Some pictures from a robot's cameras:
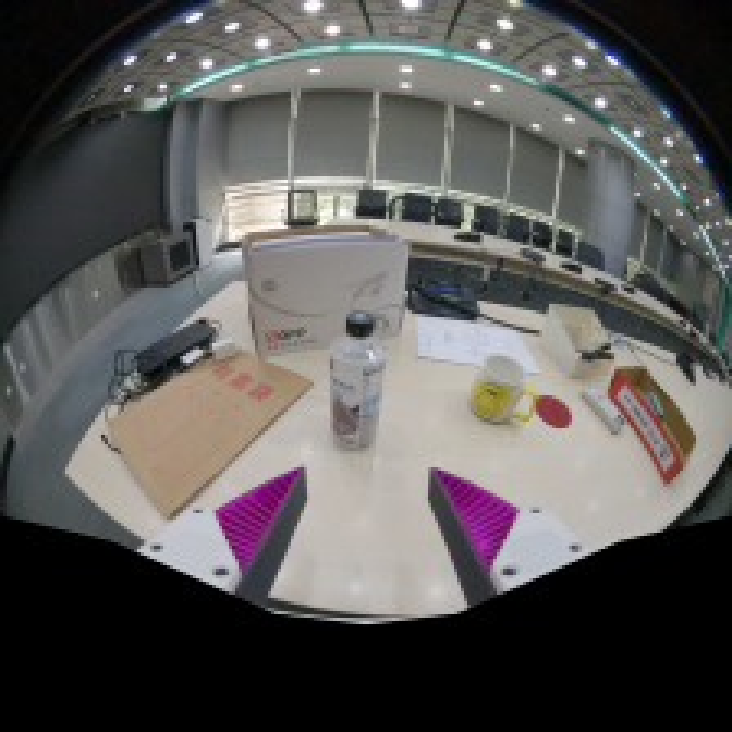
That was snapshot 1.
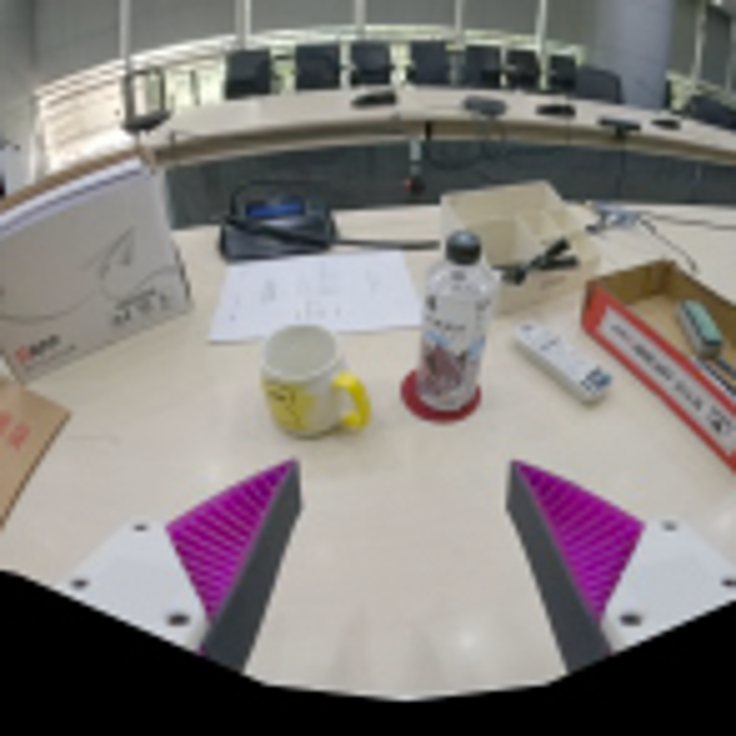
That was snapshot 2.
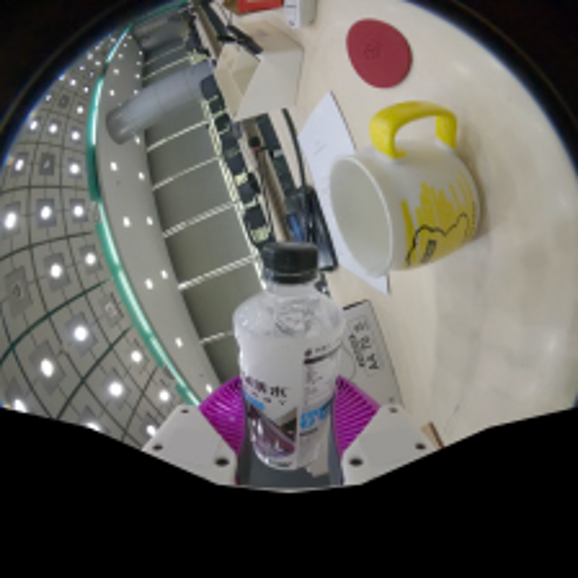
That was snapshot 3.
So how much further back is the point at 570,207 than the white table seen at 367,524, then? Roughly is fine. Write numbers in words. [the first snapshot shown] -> One hundred forty-nine inches
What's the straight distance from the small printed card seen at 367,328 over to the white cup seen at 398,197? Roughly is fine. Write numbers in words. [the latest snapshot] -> Thirteen inches
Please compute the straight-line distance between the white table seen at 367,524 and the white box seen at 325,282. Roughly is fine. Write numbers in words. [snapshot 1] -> Seventeen inches
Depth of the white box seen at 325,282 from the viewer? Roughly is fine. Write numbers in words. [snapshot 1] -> Twenty-one inches
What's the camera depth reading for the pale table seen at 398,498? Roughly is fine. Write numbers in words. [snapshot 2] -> Sixteen inches
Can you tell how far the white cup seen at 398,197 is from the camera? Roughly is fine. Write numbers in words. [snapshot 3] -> Four inches
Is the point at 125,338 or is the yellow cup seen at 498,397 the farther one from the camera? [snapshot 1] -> The point at 125,338
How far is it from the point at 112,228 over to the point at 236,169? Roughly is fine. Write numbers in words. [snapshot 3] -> One hundred ten inches
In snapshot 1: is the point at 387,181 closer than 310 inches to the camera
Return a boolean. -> True
